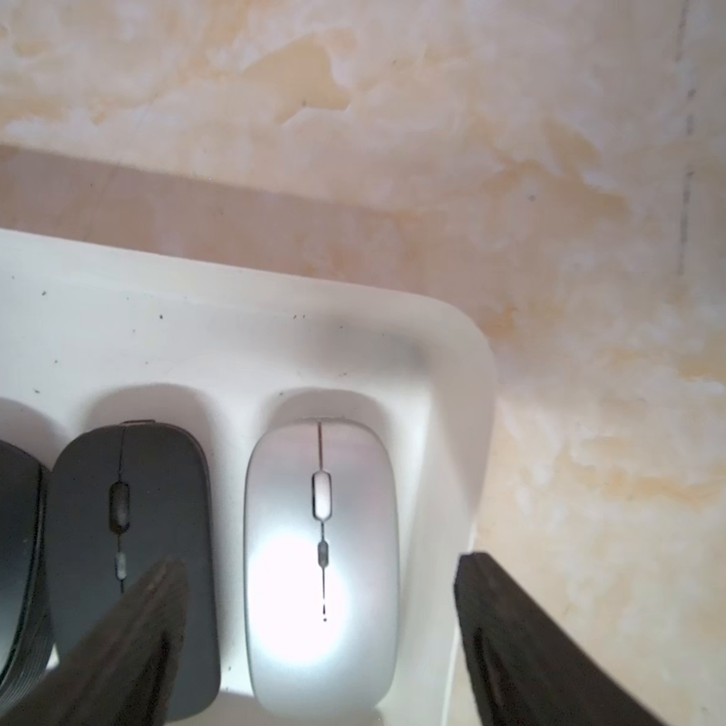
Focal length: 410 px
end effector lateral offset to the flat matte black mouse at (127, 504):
7 cm left.
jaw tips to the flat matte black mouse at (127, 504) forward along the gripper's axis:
4 cm.
